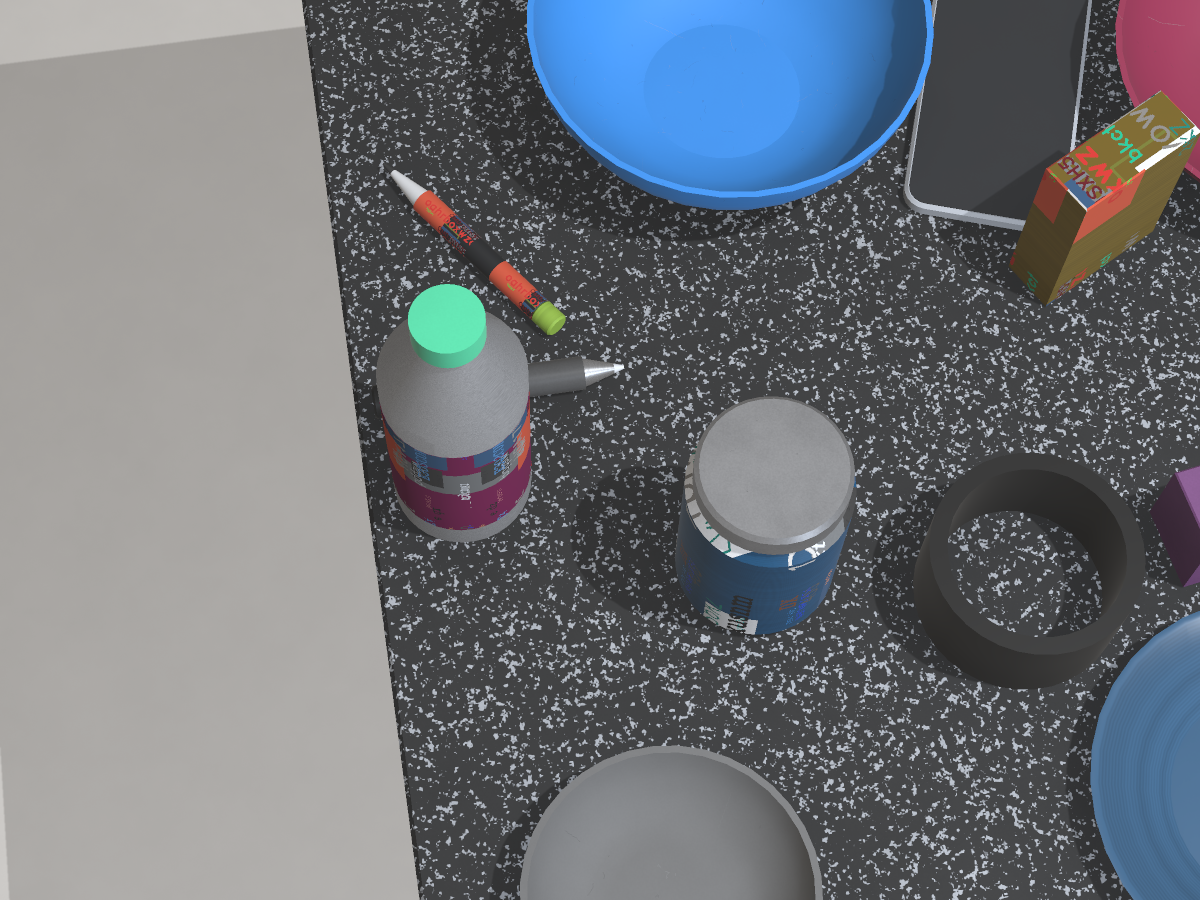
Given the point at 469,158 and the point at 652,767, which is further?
the point at 469,158

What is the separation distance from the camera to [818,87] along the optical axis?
1101 millimetres

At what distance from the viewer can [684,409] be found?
1.038m

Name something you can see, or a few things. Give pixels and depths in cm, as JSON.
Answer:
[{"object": "jar", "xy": [764, 514], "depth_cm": 90.1}]

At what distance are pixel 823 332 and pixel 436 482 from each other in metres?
0.213

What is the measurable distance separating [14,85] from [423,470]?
39.92 inches

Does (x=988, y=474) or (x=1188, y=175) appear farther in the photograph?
(x=1188, y=175)

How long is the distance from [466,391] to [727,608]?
0.517 ft

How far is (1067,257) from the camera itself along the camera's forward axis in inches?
40.07

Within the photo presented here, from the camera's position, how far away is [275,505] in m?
1.685

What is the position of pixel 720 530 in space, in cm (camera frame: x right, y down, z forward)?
(4.8, 3.2, 90.6)

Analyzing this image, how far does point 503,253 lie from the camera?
42.08 inches

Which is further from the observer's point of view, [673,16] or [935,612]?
[673,16]

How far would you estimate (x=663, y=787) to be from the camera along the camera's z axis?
3.133 feet

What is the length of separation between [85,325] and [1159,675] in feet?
3.321

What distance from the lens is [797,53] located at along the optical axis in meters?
1.110

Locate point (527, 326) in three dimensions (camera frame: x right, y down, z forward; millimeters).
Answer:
(-34, -57, 1054)

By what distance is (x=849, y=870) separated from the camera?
3.134 ft
